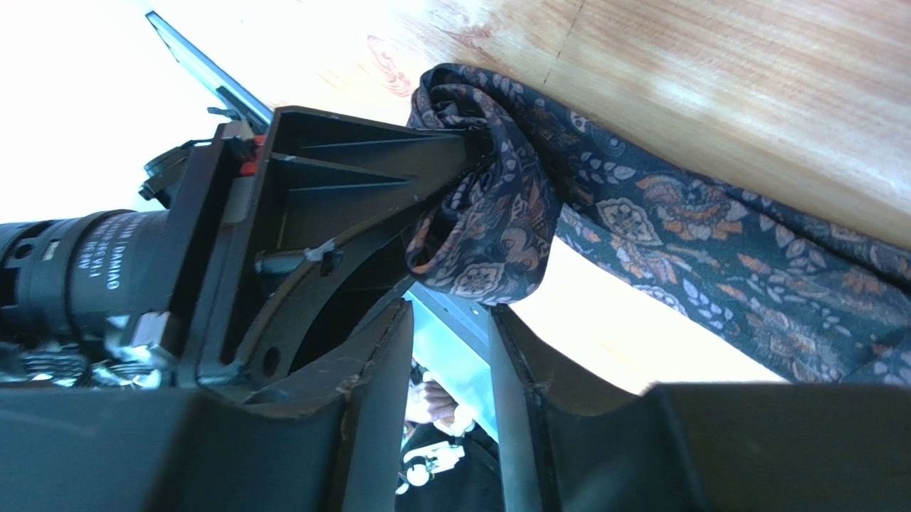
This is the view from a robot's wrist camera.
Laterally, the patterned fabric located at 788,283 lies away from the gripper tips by 89 millimetres right.
